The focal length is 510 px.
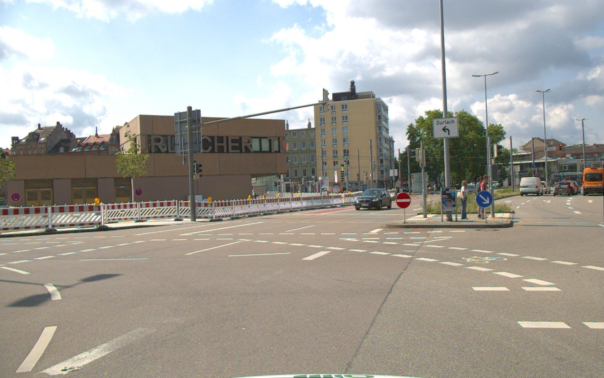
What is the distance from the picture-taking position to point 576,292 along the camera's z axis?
7.12 m

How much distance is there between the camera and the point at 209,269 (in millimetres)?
9680

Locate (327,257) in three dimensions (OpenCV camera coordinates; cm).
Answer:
(46, 152, 1138)

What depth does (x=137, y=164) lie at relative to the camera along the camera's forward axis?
32585 mm

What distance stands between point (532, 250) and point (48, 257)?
37.6ft

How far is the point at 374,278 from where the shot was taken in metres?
8.42

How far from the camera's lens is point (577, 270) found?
8.84 meters

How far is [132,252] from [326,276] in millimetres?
6140

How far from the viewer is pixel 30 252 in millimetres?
13393

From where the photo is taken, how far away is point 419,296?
23.0ft

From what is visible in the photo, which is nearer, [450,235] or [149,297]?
[149,297]

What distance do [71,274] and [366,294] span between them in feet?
18.8

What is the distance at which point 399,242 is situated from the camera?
1381cm

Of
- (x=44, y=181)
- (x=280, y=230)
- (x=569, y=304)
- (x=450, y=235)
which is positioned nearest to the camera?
(x=569, y=304)

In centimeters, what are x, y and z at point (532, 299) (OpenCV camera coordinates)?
(297, 142, 668)

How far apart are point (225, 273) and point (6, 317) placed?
3774mm

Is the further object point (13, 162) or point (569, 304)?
point (13, 162)

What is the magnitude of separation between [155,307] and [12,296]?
2502mm

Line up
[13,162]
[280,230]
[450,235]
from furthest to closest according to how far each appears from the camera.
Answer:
[13,162], [280,230], [450,235]

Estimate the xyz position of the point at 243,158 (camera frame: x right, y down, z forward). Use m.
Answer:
(-5.57, -2.23, 44.28)

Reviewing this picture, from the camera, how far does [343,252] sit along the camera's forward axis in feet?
39.2

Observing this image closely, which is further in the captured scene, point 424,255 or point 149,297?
point 424,255

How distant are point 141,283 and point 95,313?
1881 mm
